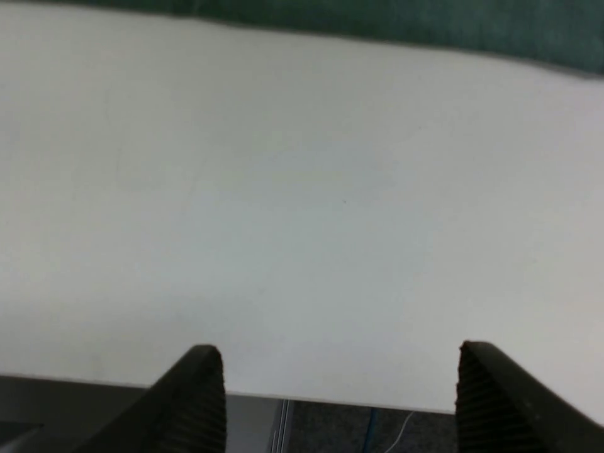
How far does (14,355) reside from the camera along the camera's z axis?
19.6 centimetres

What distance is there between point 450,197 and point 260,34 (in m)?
0.08

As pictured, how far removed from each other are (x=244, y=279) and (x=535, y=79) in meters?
0.11

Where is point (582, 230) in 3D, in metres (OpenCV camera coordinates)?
(0.093, 0.001, 0.186)

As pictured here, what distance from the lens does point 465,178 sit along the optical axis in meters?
0.18

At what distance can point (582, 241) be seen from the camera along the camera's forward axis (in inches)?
7.37

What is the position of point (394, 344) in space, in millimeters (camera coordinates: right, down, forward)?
(32, 41, 196)

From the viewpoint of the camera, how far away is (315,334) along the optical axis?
19.5cm

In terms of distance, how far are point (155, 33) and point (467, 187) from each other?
106 millimetres

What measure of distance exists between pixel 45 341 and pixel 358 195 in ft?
0.38

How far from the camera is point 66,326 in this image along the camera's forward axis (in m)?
0.19

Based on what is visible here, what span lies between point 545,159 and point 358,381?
0.10 metres

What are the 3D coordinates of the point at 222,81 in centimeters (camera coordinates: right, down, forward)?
(-2.4, -4.3, 17.3)

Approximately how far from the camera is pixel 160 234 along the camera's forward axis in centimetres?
18.6

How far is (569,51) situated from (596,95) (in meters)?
0.02

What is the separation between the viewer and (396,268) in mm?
189

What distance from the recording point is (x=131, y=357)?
197 millimetres

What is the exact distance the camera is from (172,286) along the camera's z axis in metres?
0.19
